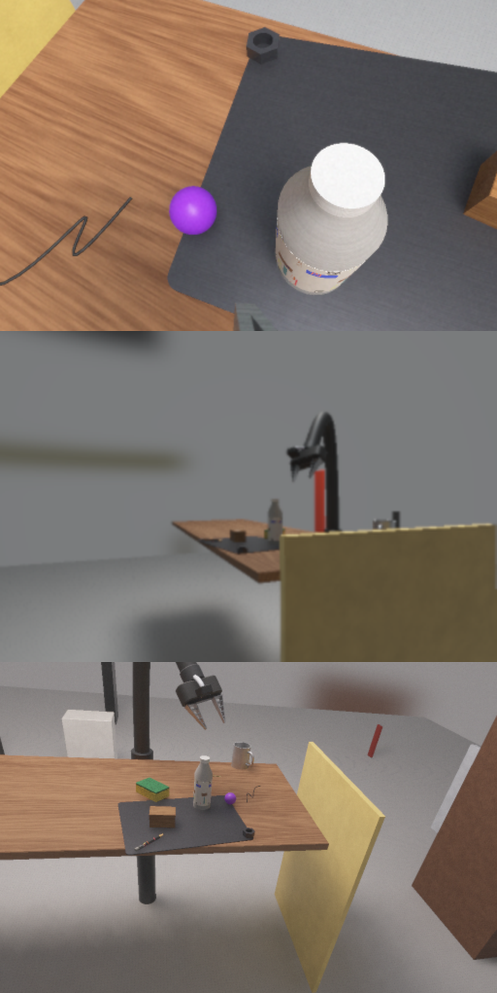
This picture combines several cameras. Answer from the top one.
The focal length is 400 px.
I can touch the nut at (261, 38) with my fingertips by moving ten centimetres to the right, seven centimetres up and thirty-six centimetres forward.
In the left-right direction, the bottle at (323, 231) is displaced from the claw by nine centimetres to the right.
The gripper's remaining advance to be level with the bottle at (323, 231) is ten centimetres.
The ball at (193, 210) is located twenty-two centimetres from the end effector's fingertips.
